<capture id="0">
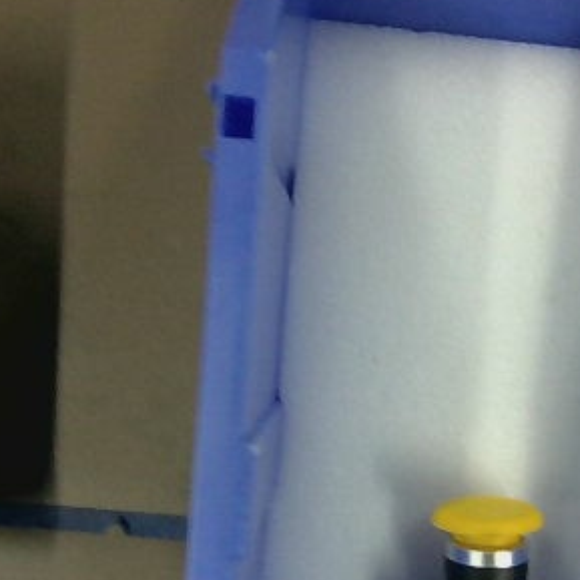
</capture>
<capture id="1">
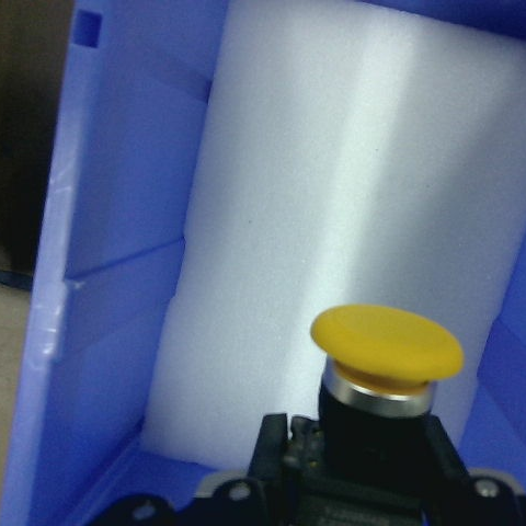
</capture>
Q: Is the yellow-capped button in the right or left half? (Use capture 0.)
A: Right
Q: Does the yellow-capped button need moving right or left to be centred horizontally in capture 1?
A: Left
